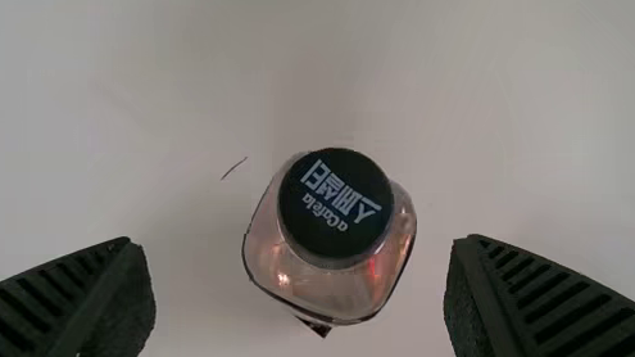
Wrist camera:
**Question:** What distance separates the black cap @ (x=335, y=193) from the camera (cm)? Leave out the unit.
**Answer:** 15.7

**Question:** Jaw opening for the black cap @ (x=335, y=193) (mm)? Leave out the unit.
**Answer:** 36

